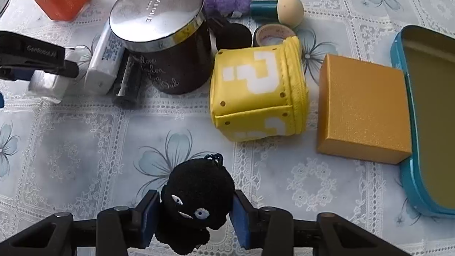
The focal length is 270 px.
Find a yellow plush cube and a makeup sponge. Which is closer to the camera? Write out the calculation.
Yellow plush cube: at (257, 89), depth: about 19.4 cm
Makeup sponge: at (288, 9), depth: about 26.6 cm
Compare the depths: 19.4 < 26.6
Answer: yellow plush cube
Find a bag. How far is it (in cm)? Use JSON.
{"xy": [51, 84], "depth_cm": 26.3}
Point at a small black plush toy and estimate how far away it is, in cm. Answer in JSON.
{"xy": [197, 198], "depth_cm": 12.2}
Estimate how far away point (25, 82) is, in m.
0.353
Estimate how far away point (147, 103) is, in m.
0.295
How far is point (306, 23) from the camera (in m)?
0.293
